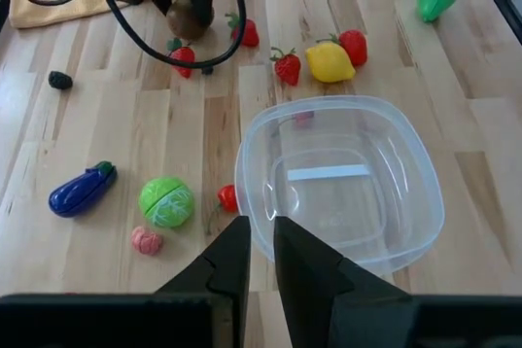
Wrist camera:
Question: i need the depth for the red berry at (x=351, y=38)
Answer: 0.377 meters.

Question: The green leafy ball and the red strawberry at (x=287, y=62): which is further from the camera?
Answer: The red strawberry.

